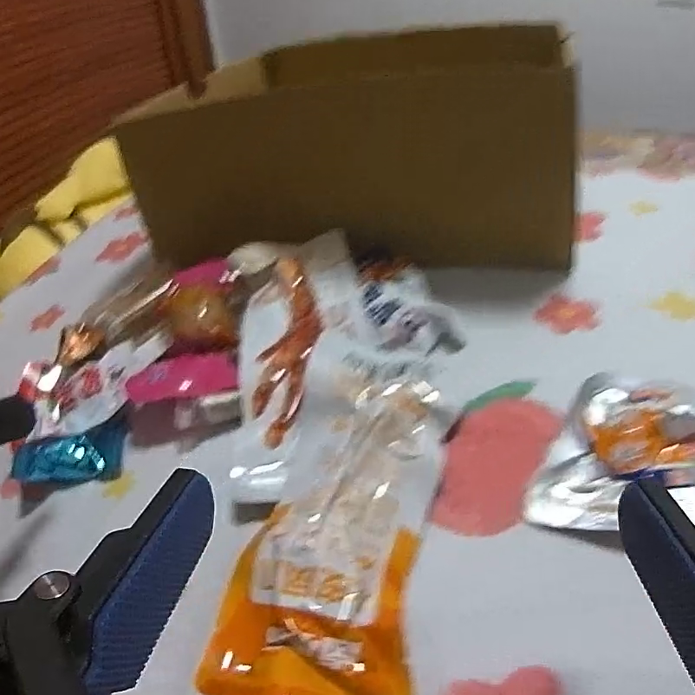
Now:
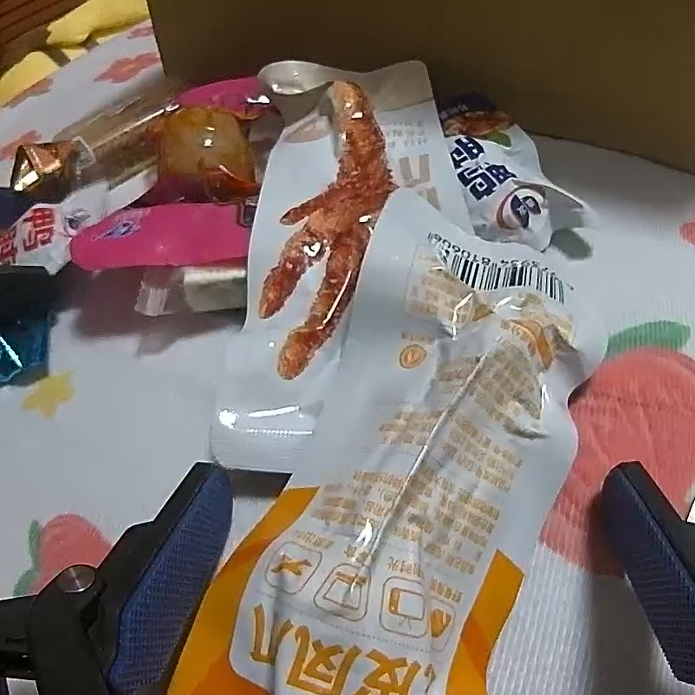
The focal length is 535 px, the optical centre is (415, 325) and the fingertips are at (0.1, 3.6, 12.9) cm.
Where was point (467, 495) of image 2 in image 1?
[374, 493]
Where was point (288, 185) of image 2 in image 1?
[258, 335]
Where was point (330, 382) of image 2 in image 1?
[296, 447]
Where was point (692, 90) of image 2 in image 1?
[528, 211]
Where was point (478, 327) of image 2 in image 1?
[372, 402]
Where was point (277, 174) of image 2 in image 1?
[250, 329]
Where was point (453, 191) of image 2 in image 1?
[365, 323]
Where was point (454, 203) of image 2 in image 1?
[365, 331]
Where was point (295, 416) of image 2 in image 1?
[278, 469]
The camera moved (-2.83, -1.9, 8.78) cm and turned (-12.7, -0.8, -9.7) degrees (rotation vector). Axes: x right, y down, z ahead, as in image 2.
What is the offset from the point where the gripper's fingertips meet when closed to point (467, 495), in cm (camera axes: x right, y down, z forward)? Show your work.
In image 1: (374, 493)
Lens distortion: small
Corrected for the turn = (374, 493) rotated by (12.7, 0.8, 9.7) degrees = (366, 362)
Parallax in y = 362 − 495 = -133 px
Pixels from centre = 362 − 325 = 37 px
Depth = (focal length × move down − pixels from centre × move ahead) ÷ parallax = (535 × (-1.9) − 37 × 8.78) ÷ (-133) = (-1016.5 − 324.86) ÷ (-133) = -1341.36 ÷ (-133) = 10.1 cm
Right of the camera = (x − centre x) × depth ÷ focal length = (467 − 415) × 10.1 ÷ 535 = 1.0 cm
Down from the camera = (y − centre y) × depth ÷ focal length = (495 − 325) × 10.1 ÷ 535 = 3.2 cm
Offset = (right, down, depth) − fingertips = (1.0, 3.2, 10.1) − (0.1, 3.6, 12.9) = (0.9, -0.4, -2.8) cm
Would the fingertips close on that exact spot? maybe
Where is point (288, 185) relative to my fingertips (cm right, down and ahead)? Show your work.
In image 1: (258, 335)
Lens distortion: small
Corrected for the turn = (258, 335) rotated by (12.7, 0.8, 9.7) degrees = (273, 189)
Parallax in x = 273 − 288 = -15 px
Pixels from centre = 273 − 415 = -142 px
Depth = (focal length × move right − pixels from centre × move ahead) ÷ parallax = (535 × (-2.83) − (-142) × 8.78) ÷ (-15) = (-1514.05 − (-1246.76)) ÷ (-15) = -267.29 ÷ (-15) = 17.8 cm
Right of the camera ≈ -4.4 cm
Down from the camera ≈ -4.9 cm
Offset = (right, down, depth) − fingertips = (-4.4, -4.9, 17.8) − (0.1, 3.6, 12.9) = (-4.5, -8.5, 4.9) cm
Would the fingertips close on that exact spot? no
